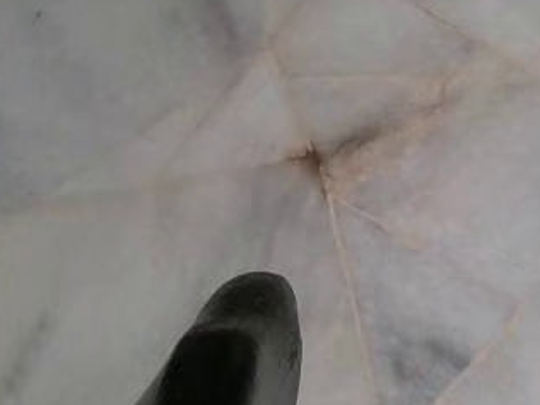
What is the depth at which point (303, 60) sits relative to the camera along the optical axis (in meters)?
0.786

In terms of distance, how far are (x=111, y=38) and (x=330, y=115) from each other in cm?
28.0

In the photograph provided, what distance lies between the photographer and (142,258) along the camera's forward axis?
2.419 feet

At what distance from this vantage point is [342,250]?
71.1 cm

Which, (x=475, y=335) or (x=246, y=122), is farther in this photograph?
(x=246, y=122)

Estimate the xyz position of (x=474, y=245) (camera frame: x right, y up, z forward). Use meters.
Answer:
(0.211, -0.045, 0.694)

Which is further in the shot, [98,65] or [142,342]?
[98,65]

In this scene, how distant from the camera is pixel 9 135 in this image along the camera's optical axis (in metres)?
0.812

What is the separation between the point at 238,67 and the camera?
0.795 meters

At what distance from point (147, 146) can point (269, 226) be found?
16.5 cm

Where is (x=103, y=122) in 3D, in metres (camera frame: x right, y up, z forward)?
(-0.182, 0.088, 0.800)

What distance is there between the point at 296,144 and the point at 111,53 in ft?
0.821

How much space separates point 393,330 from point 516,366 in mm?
125

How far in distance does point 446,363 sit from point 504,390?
61 millimetres

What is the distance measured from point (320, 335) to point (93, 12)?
475 mm

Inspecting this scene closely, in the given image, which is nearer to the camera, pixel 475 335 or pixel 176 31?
pixel 475 335

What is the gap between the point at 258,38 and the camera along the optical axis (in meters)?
0.805

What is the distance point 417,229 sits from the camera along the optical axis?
0.707m

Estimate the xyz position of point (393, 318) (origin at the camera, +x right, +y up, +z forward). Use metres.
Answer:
(0.124, -0.117, 0.681)

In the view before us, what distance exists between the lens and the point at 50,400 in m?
0.703

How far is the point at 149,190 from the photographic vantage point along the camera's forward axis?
0.761 m
